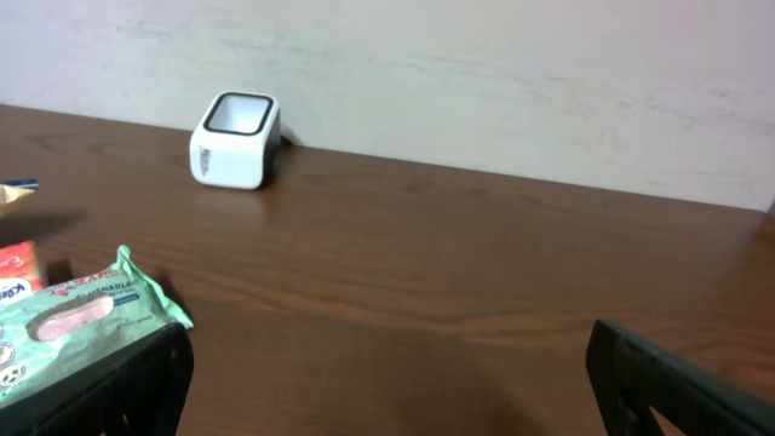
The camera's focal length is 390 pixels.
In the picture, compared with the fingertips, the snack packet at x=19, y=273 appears higher.
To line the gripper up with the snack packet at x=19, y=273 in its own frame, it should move 26.1 centimeters to the left and 8.1 centimeters down.
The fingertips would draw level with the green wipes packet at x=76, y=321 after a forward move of 12.4 centimeters.
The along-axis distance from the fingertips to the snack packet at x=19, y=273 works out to 16.2 centimeters.
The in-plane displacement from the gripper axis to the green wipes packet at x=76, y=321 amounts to 19.6 centimeters to the left and 9.3 centimeters down.
